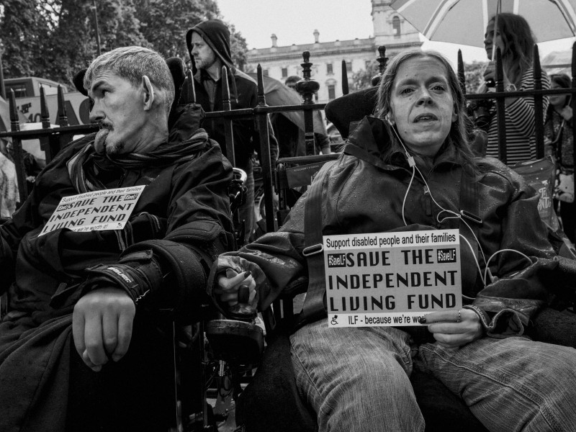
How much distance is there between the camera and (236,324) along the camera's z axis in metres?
1.91

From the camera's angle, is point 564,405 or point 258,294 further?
point 258,294

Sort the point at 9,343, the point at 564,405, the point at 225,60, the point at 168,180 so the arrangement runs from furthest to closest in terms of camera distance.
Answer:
the point at 225,60 → the point at 168,180 → the point at 9,343 → the point at 564,405

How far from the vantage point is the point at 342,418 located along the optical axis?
1743 millimetres

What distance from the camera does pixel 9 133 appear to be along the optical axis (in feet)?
11.7

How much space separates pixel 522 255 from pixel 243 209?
2.88 meters

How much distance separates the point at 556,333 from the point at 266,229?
6.10ft

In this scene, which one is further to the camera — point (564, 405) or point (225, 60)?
point (225, 60)

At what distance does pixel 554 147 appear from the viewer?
4.88 meters

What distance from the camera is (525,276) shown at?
2.13 meters

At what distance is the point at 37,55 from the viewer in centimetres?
2193

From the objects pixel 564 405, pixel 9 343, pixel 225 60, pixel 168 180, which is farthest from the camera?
pixel 225 60

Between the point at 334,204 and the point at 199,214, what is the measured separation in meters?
0.54

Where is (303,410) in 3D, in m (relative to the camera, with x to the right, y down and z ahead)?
(0.05, 0.61, 1.87)

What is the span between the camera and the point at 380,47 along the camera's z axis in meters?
3.30

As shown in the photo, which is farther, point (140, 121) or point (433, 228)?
point (140, 121)

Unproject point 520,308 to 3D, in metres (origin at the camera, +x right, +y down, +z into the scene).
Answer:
(0.81, 0.32, 2.06)

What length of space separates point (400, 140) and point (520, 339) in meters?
0.96

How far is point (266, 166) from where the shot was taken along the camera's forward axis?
343cm

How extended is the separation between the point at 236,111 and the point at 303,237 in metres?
1.27

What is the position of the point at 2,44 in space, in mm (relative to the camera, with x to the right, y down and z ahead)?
(-9656, -5809, 20203)

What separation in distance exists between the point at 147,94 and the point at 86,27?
22.0 m

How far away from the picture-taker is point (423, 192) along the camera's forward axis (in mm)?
2368
